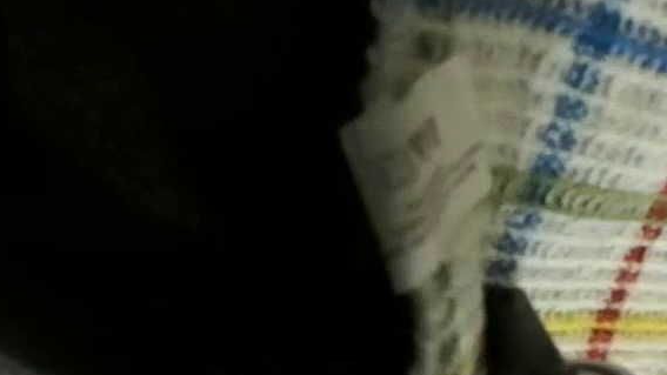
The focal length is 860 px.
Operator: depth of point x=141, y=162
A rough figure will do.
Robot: 12 cm.
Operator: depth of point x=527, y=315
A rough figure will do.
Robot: 15 cm.
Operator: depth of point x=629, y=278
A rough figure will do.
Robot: 19 cm.
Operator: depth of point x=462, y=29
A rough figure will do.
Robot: 13 cm.
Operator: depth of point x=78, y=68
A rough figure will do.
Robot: 11 cm.
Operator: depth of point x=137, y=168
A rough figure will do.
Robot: 12 cm.
